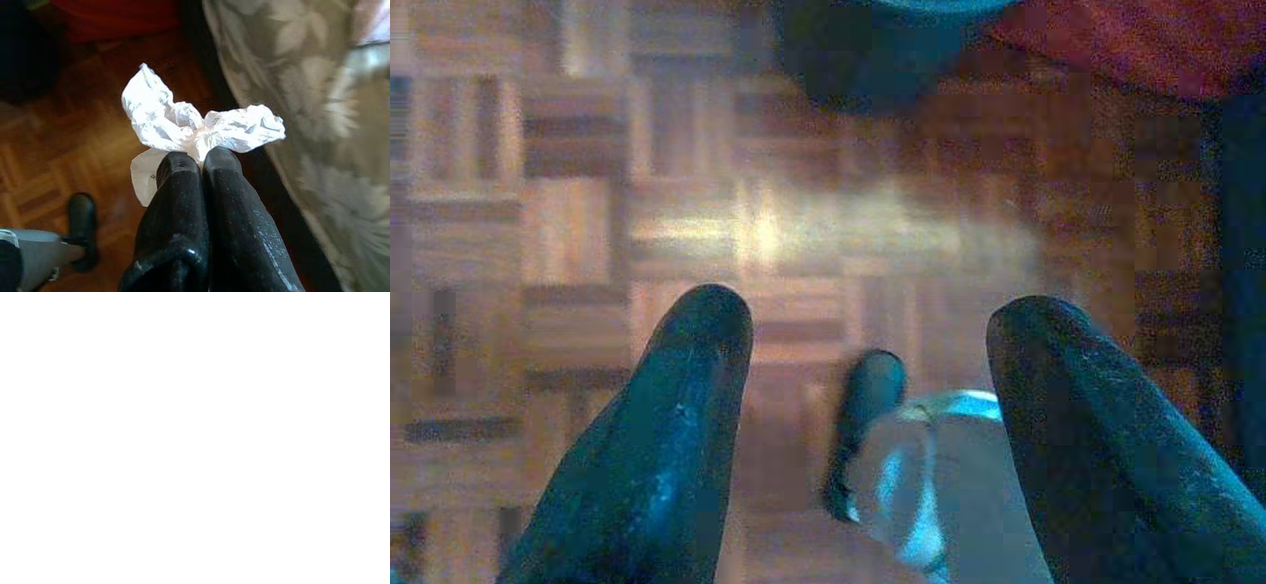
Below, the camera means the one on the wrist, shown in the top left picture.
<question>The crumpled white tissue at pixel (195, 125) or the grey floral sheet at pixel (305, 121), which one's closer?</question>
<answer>The crumpled white tissue is closer to the camera.</answer>
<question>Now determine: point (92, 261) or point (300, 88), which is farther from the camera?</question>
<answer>Point (92, 261).</answer>
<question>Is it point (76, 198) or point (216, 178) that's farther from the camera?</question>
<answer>Point (76, 198).</answer>
